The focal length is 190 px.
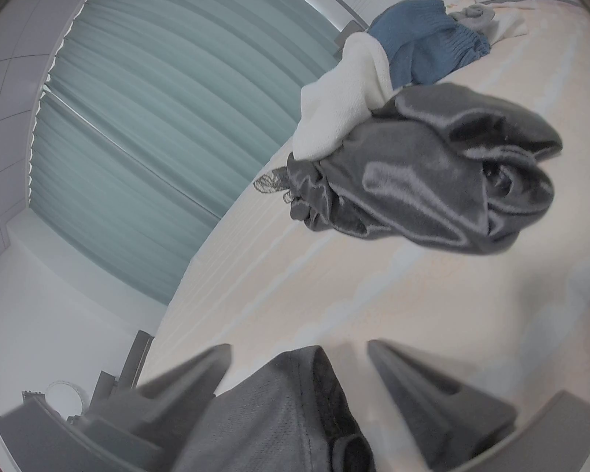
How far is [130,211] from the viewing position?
145.0cm

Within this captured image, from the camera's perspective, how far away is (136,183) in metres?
1.329

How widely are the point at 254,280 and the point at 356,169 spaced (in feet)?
0.612

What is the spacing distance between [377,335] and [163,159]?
5.724 ft

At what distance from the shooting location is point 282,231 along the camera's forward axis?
0.271 metres

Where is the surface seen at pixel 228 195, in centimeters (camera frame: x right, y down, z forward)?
(-55.1, -33.7, 152.4)

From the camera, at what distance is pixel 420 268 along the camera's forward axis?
9.2cm

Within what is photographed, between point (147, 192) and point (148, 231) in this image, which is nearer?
point (147, 192)

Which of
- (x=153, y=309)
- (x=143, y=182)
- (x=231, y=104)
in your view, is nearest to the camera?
(x=231, y=104)

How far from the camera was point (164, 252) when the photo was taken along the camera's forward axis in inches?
68.51

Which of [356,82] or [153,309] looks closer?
[356,82]

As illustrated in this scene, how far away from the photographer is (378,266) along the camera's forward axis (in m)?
0.116

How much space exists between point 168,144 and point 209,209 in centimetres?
62.3

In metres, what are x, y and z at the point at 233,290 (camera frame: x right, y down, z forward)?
(-0.099, 0.087, 0.289)

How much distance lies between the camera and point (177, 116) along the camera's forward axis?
3.708 ft

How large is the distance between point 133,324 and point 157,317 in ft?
1.059

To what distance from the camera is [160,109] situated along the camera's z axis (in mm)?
1072

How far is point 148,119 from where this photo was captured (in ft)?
3.580

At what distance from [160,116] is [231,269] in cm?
149.6

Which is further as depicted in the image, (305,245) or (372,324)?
(305,245)

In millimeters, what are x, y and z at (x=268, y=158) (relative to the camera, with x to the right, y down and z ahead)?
(-204, -592, 1397)

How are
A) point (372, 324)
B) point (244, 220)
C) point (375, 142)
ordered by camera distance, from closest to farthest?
point (372, 324), point (375, 142), point (244, 220)

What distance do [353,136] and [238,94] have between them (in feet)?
4.552
